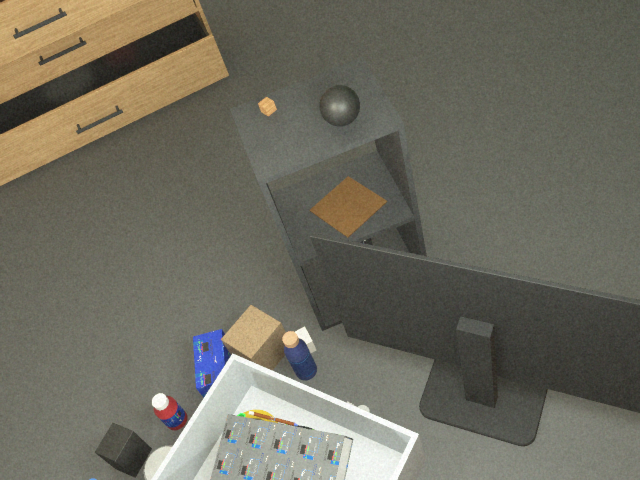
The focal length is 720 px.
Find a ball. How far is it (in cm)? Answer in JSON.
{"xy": [339, 105], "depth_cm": 114.8}
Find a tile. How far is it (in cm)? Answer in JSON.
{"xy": [348, 206], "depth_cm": 140.2}
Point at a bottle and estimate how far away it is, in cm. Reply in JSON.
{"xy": [169, 411], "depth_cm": 142.4}
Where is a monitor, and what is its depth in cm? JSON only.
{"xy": [490, 335], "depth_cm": 114.1}
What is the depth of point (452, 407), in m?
1.367
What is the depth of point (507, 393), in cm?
136.0
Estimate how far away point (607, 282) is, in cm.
146.4
